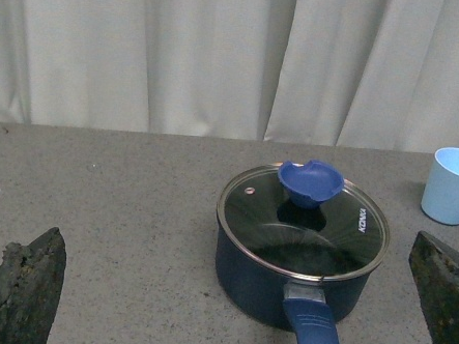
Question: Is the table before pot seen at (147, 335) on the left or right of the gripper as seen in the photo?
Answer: Left, I think.

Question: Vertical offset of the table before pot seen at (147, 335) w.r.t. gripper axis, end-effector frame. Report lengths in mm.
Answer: 258 millimetres down in the tool frame.

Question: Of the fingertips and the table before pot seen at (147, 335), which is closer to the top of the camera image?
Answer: The fingertips are closer to the top edge than the table before pot seen at (147, 335).

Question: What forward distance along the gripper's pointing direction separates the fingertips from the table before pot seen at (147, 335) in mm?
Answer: The table before pot seen at (147, 335) is 174 millimetres ahead.

